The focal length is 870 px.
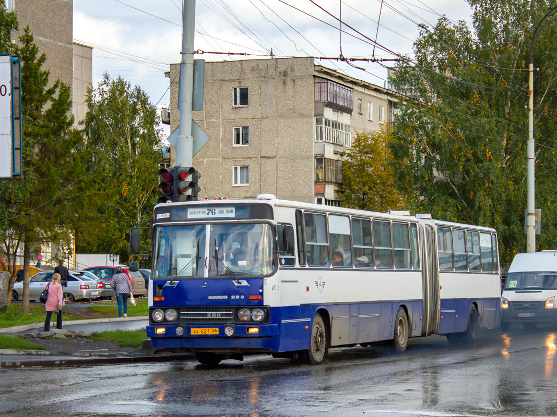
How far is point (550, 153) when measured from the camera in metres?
40.2

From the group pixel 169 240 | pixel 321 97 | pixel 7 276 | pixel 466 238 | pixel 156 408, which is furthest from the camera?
pixel 321 97

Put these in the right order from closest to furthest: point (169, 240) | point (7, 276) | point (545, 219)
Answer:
point (169, 240), point (7, 276), point (545, 219)

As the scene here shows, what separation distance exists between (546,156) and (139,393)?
109ft

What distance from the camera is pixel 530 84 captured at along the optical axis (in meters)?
34.1

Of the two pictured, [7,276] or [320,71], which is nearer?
[7,276]

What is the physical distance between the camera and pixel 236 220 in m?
14.4

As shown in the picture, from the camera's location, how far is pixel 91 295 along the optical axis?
1567 inches

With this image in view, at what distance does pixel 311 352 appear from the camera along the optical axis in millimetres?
15092

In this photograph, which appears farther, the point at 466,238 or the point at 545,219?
the point at 545,219

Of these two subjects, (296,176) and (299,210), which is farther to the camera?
(296,176)

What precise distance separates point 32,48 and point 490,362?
67.5 feet

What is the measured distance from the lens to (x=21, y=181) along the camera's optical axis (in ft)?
90.9

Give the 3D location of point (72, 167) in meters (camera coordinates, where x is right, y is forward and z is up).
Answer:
(-7.13, 30.15, 1.44)

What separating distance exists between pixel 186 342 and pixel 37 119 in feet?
57.5

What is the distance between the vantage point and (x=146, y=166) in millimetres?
67595

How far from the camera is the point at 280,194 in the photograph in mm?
68379

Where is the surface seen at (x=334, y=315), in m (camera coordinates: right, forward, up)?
(1.03, 16.06, -1.97)

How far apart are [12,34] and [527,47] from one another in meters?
33.7

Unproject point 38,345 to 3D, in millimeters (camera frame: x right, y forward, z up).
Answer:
(-4877, 17690, -2789)

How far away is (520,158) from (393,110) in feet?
131

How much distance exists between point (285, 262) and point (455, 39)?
30416 millimetres

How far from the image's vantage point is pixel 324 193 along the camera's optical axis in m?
68.1
